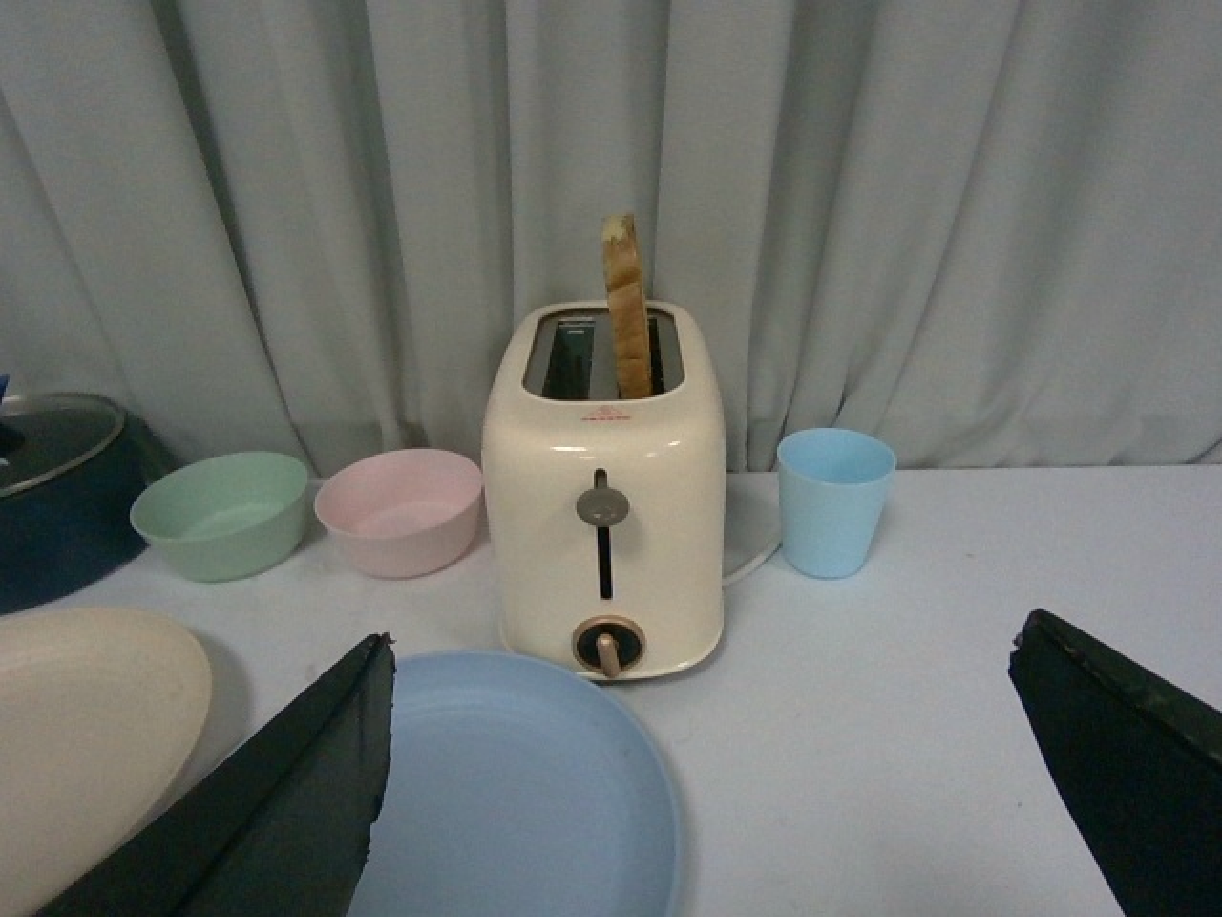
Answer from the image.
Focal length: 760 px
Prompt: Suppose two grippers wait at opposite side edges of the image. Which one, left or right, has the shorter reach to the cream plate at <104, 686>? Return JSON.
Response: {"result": "left"}

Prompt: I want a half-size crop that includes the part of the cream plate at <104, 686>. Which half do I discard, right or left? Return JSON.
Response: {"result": "right"}

